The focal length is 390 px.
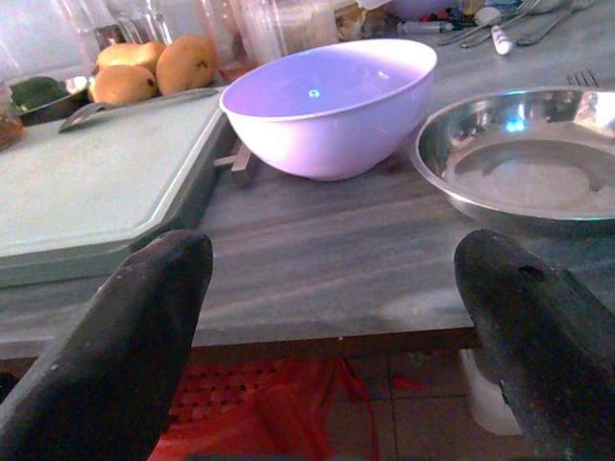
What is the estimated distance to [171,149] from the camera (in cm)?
31.5

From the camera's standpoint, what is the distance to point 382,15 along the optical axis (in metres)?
0.487

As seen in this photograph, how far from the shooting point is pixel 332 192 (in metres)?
0.253

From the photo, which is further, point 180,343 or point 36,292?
point 36,292

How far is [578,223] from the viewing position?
15.8 cm

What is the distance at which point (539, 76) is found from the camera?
32.9 centimetres

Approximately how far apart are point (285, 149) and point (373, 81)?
0.113 metres

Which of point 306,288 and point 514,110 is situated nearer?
point 306,288

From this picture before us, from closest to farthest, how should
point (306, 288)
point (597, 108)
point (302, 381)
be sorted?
point (306, 288), point (597, 108), point (302, 381)

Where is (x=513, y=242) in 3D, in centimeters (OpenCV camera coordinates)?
(4.8, 0.3, 8.9)

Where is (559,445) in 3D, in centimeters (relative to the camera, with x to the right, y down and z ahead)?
(4.1, 3.5, 6.3)

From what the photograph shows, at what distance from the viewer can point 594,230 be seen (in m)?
0.166

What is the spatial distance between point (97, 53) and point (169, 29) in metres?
0.158

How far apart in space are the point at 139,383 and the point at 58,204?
27.3 centimetres

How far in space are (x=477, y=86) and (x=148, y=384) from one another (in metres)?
0.363

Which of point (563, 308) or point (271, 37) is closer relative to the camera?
point (563, 308)

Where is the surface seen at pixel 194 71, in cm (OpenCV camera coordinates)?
(-14.1, -19.7, 47.1)

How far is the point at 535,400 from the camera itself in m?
0.068

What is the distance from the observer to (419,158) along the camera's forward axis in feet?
0.689

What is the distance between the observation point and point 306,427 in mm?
450

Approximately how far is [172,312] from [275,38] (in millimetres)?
364

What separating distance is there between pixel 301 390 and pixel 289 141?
12.47 inches

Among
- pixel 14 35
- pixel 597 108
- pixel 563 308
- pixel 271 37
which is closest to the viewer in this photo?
pixel 563 308
